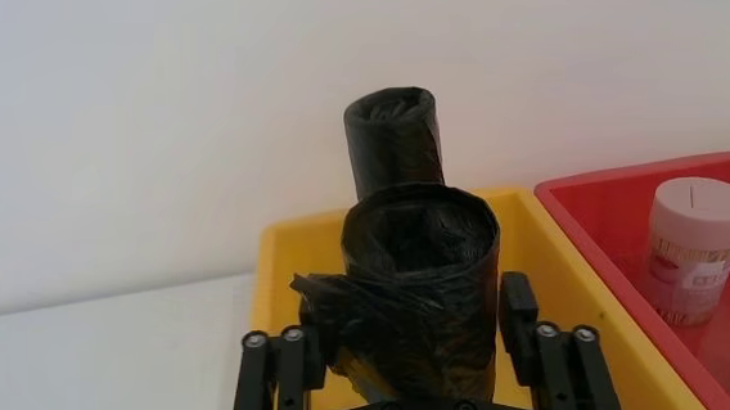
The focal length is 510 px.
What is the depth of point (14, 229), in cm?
39.8
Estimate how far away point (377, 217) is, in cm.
16.1
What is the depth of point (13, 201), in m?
0.38
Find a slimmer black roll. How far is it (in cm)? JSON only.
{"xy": [391, 126], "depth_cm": 22.2}
